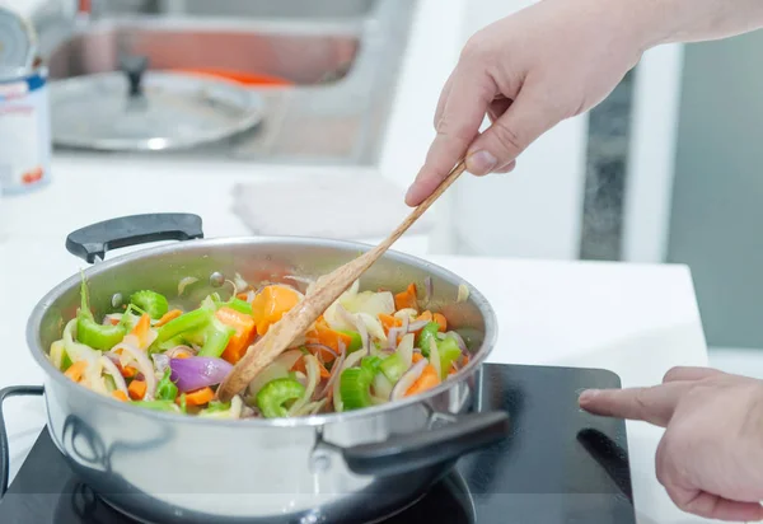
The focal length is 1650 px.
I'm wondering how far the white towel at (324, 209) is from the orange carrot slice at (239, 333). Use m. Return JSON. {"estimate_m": 0.49}
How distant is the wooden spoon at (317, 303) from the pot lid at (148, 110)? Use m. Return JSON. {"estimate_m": 1.04}
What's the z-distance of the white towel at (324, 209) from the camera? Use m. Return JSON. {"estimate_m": 1.60}
